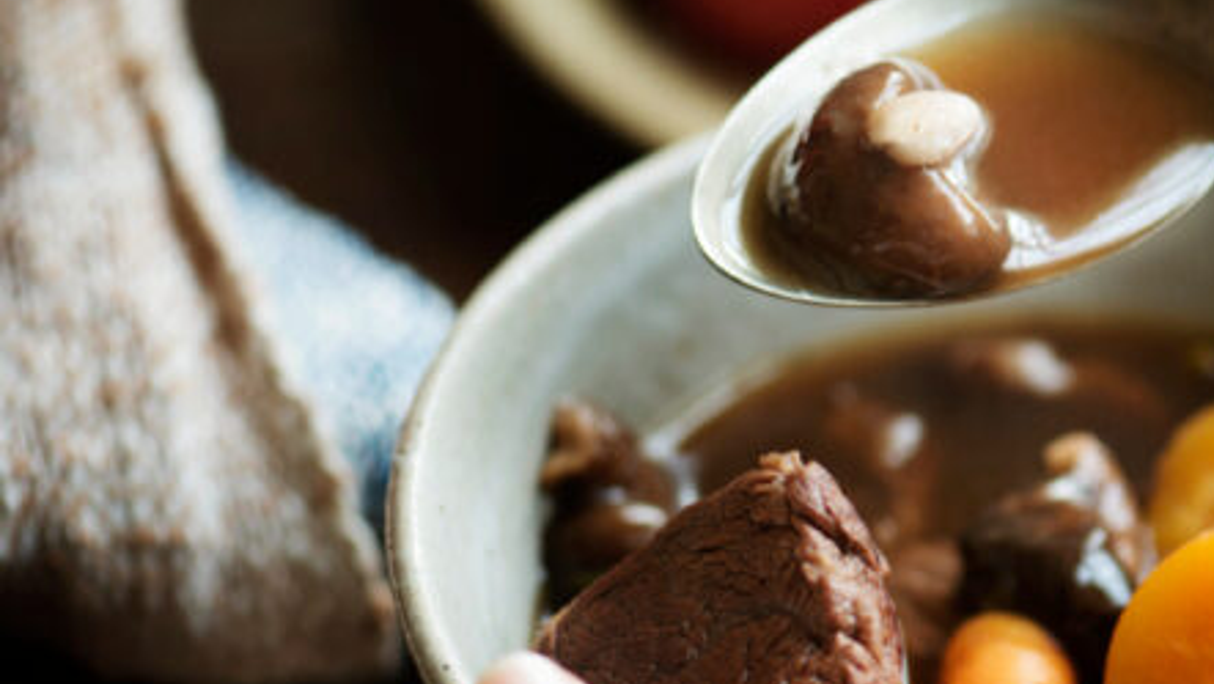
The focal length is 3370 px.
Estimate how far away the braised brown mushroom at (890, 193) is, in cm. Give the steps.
Edges: (769, 221), (1008, 222)
Real size ≈ 2.4 cm
Size in the image = √((1008 − 769)² + (222 − 221)²) = 239 px
Distance from the camera = focal length × real size / size in the image = 3370 × 2.4 / 239 = 33.8 cm
